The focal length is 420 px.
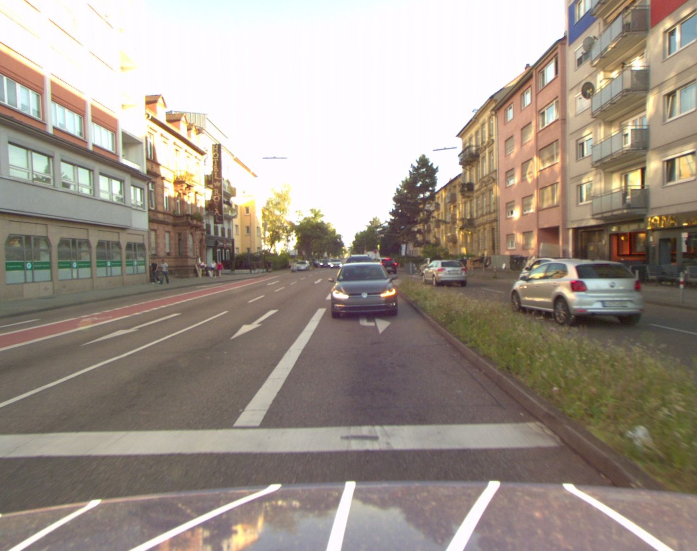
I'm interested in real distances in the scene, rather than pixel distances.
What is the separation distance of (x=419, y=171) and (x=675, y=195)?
42.5 meters

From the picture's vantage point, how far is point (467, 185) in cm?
5309

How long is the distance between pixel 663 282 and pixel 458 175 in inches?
1445

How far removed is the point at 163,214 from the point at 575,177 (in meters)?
30.9

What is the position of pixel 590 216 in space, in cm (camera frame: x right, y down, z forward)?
(1438, -350, 2509)

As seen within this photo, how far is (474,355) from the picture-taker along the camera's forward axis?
6554 mm

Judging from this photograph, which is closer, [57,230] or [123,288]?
[57,230]

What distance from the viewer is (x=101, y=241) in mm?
26404

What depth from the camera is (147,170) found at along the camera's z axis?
3245 cm

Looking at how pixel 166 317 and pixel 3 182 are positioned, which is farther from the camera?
pixel 3 182

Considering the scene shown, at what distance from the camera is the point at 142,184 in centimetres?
3147

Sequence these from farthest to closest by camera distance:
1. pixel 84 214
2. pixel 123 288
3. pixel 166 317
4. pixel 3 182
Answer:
pixel 123 288 > pixel 84 214 > pixel 3 182 > pixel 166 317

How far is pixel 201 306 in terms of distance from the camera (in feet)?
55.8

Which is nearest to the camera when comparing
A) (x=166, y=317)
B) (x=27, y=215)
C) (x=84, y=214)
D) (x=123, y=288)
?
(x=166, y=317)

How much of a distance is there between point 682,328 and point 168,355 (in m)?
11.1

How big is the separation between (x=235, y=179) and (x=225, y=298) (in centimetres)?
4077

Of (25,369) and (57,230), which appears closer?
(25,369)

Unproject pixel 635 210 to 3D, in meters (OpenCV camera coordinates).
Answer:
(13.69, -3.10, 20.15)

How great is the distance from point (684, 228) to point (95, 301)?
88.1ft

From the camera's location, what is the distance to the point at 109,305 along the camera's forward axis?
1898 centimetres

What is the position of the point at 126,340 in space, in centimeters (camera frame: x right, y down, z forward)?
(-523, 153, 1007)

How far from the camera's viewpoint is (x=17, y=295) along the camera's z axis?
19.7 m

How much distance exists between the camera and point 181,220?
123 ft
